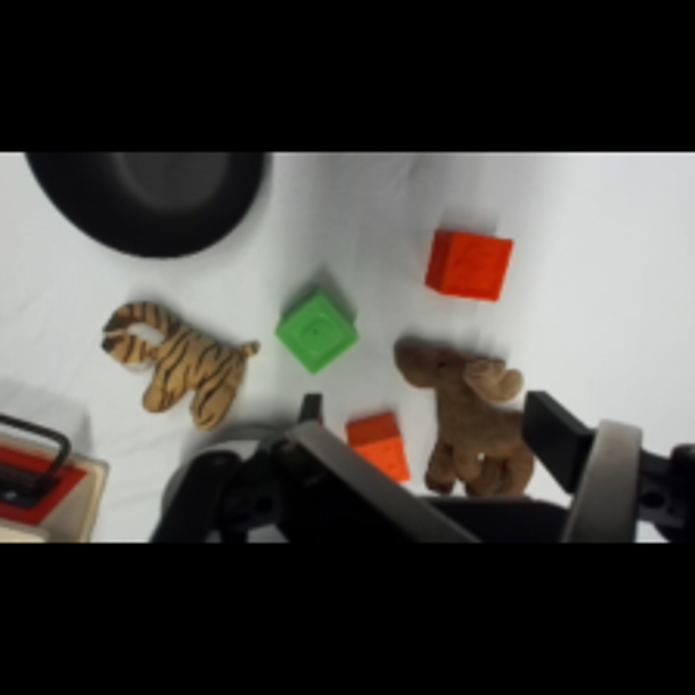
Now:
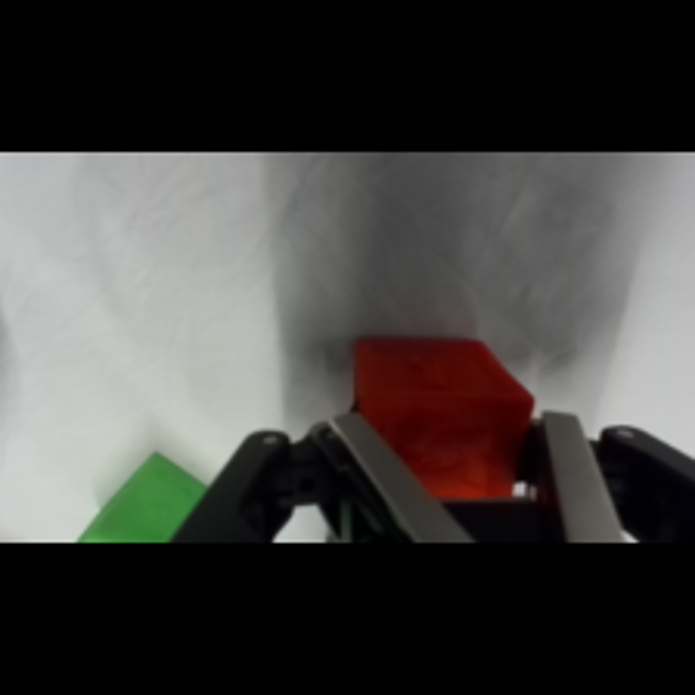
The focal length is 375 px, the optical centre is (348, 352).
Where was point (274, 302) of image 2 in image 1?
[395, 210]
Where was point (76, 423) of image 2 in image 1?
[286, 261]
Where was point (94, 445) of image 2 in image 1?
[292, 274]
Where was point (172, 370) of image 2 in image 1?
[342, 237]
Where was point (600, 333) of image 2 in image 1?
[525, 240]
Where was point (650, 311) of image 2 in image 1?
[544, 233]
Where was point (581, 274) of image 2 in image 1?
[519, 213]
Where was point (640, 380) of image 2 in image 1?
[540, 264]
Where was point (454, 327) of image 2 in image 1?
[468, 230]
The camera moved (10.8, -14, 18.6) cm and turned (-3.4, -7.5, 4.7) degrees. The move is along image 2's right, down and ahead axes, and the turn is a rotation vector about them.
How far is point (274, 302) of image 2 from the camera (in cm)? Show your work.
Match in image 1: (395, 210)
Lens distortion: small
Corrected for the turn = (395, 210) rotated by (3.4, 7.5, -4.7) degrees = (434, 175)
Shift in x = 434 − 274 = 160 px
Pixels from centre = 434 − 348 = 86 px
Depth = (focal length × move right − pixels from centre × move ahead) / shift = (375 × 10.8 − 86 × 18.6) / 160 = (4050 − 1599.6) / 160 = 2450.4 / 160 = 15.3 cm
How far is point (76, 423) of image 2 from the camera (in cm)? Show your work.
Match in image 1: (286, 261)
Lens distortion: small
Corrected for the turn = (286, 261) rotated by (3.4, 7.5, -4.7) degrees = (327, 242)
Shift in x = 327 − 76 = 251 px
Pixels from centre = 327 − 348 = -21 px
Depth = (focal length × move right − pixels from centre × move ahead) / shift = (375 × 10.8 − (-21) × 18.6) / 251 = (4050 − (-390.6)) / 251 = 4440.6 / 251 = 17.7 cm
